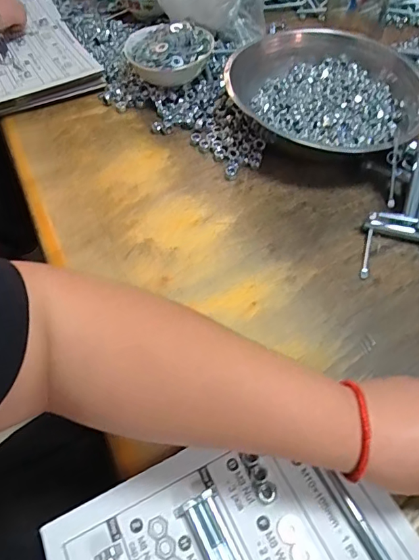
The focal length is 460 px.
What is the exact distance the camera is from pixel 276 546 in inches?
13.79

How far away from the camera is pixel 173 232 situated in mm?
525

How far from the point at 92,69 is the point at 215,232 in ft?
1.177

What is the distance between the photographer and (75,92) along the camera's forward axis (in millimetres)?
680

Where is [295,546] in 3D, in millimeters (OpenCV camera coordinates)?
(59, 185, 350)

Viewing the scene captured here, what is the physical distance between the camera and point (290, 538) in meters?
0.352

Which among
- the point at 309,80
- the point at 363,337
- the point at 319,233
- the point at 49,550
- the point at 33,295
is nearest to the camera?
the point at 33,295

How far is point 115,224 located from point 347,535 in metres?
0.368

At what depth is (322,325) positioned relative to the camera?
0.455 meters

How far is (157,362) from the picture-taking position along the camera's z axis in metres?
0.283

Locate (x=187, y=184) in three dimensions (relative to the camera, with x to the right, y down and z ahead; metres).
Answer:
(-0.028, -0.122, 0.573)

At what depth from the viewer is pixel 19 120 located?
2.134ft

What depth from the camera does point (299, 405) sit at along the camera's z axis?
0.985 ft

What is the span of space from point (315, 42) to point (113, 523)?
0.648 m

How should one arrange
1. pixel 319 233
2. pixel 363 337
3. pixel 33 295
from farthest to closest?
pixel 319 233 > pixel 363 337 > pixel 33 295

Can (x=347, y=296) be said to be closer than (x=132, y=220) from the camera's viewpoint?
Yes

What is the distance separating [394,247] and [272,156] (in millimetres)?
186

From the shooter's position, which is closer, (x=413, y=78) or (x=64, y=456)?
(x=64, y=456)

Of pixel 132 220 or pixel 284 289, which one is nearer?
pixel 284 289

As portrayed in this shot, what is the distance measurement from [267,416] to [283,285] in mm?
203

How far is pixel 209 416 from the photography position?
292 millimetres

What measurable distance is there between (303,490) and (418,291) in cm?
22.8

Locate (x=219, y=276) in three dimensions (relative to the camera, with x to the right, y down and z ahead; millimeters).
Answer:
(10, -5, 490)
